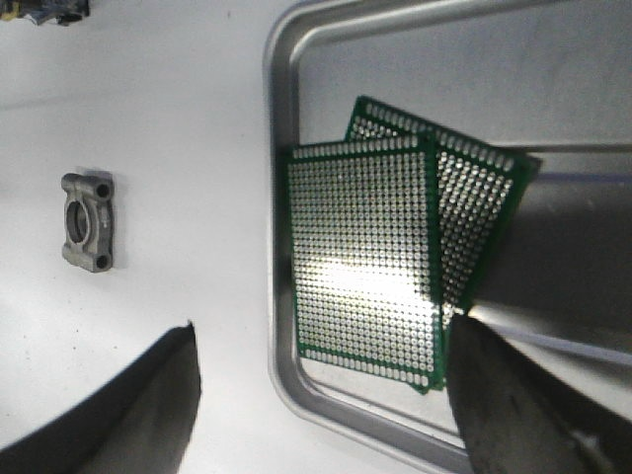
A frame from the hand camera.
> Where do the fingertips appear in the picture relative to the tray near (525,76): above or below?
below
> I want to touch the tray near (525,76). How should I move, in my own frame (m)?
0.053 m to the right, 0.062 m up, 0.038 m forward
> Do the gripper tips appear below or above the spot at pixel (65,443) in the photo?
above
